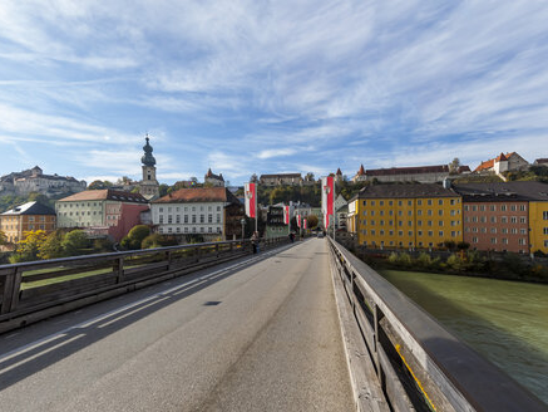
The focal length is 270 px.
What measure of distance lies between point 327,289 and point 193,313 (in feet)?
12.1

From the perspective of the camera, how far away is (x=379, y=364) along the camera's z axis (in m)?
2.22

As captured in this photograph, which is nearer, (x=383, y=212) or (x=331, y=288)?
(x=331, y=288)

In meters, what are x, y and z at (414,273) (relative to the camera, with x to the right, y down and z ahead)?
(18.36, 8.76, 33.38)

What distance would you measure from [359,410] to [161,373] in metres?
2.18

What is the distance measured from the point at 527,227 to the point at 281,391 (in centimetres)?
5409

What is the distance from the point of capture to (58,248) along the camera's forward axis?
47.3 metres

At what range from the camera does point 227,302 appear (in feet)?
19.6

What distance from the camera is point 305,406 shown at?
2.47m

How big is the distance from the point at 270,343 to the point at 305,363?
717 mm

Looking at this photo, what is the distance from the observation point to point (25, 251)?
49337 mm

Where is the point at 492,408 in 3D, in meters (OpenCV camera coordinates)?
(0.61, 0.56, 0.69)

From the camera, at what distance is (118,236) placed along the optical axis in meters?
58.7

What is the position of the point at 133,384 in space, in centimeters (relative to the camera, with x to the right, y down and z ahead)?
(-143, 186, 291)

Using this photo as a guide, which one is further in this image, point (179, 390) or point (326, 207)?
point (326, 207)

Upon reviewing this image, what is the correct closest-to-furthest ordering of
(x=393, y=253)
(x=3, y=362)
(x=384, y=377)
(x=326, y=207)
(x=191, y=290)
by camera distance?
(x=384, y=377) → (x=3, y=362) → (x=191, y=290) → (x=326, y=207) → (x=393, y=253)

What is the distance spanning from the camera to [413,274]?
105 ft

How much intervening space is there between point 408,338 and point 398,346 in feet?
1.62

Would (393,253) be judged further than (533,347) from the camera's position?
Yes

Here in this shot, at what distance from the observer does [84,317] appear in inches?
196

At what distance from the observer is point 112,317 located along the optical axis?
4967 mm

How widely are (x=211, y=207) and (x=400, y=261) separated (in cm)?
3717

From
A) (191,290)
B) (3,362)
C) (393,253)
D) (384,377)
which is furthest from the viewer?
(393,253)
